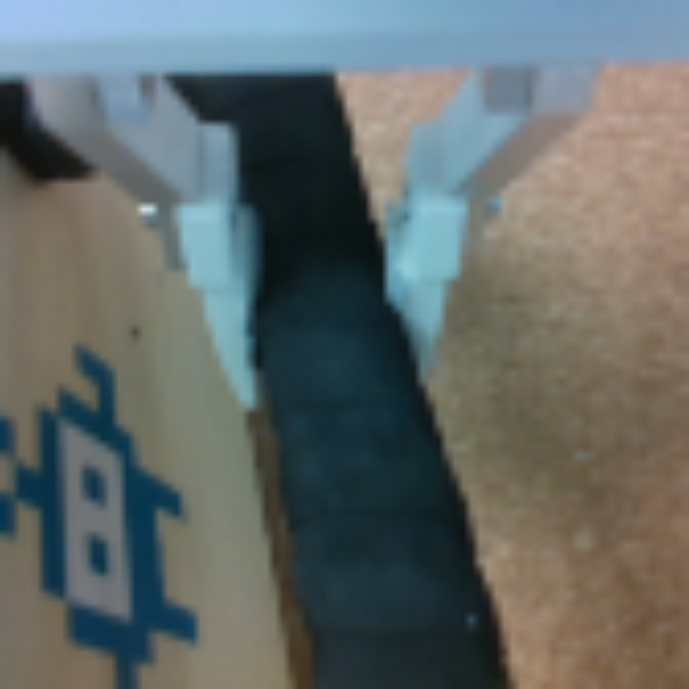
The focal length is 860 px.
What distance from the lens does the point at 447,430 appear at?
0.302 metres

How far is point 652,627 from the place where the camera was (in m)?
0.255

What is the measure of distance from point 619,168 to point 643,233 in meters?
0.031

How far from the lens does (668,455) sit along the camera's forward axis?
0.275m

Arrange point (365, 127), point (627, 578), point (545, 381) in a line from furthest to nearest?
point (365, 127), point (545, 381), point (627, 578)

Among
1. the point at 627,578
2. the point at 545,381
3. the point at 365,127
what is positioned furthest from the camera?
the point at 365,127

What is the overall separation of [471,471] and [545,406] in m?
0.034

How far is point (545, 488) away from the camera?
11.12 inches

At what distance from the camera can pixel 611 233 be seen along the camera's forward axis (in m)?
0.315

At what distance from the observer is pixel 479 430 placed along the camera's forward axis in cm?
29.8

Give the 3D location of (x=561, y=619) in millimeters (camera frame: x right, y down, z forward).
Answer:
(64, 83, 264)

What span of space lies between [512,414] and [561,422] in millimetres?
17

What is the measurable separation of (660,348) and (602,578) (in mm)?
79

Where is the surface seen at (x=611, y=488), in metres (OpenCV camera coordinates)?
(0.082, 0.045, 0.275)

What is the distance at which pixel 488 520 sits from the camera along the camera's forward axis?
0.284 meters

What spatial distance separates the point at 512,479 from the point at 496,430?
0.018 meters

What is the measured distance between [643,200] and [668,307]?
0.045 m

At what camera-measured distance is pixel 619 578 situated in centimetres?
26.3

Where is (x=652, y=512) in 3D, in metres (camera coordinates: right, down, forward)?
(0.092, 0.052, 0.269)

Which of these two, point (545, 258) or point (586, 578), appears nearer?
point (586, 578)

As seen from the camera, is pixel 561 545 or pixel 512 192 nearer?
pixel 561 545

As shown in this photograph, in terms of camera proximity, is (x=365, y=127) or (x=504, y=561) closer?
(x=504, y=561)

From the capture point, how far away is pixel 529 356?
0.997 feet
